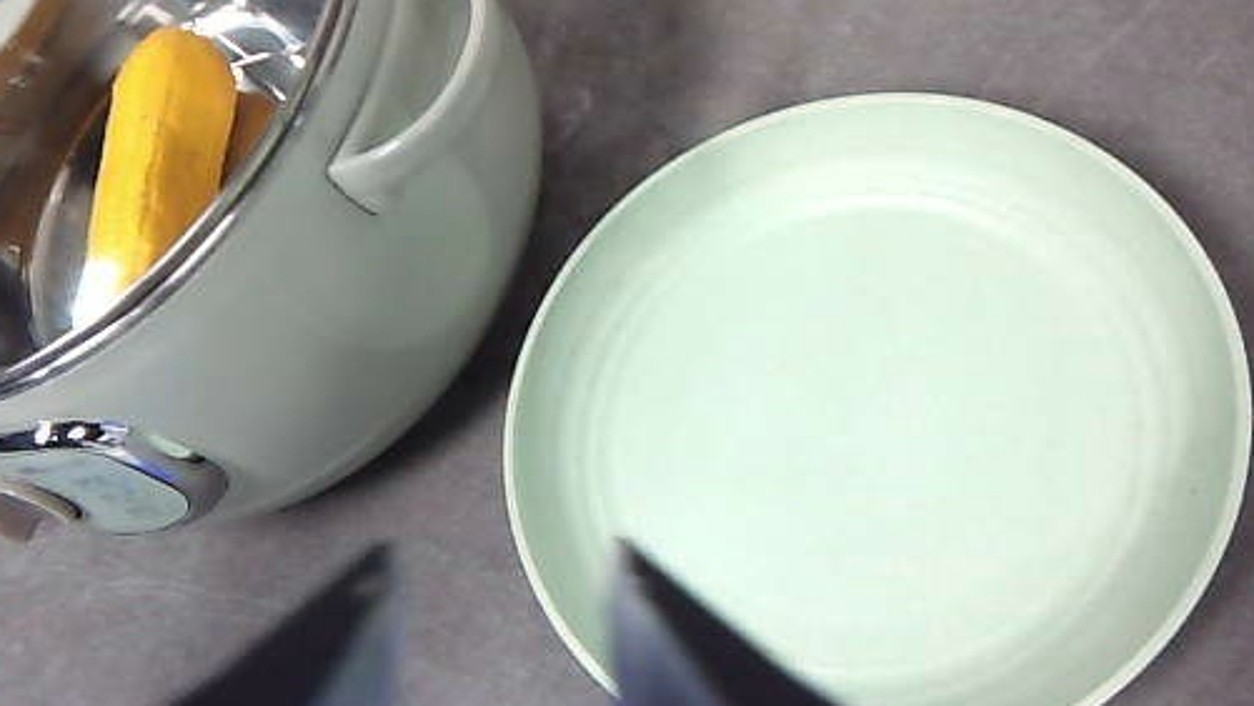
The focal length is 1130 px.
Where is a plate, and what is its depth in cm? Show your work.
Pixel: (894, 366)
Endpoints: (531, 330), (1236, 501)
Apparent size = √((1236 − 531)² + (501 − 330)²) = 725 px
Real size ≈ 19.8 cm
Distance = focal length × real size ÷ apparent size = 1130 × 19.8 ÷ 725 = 30.9 cm
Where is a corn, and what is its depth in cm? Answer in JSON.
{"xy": [171, 116], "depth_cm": 40.9}
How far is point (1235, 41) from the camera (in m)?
0.328
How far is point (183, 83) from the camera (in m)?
0.416
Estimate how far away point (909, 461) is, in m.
0.322
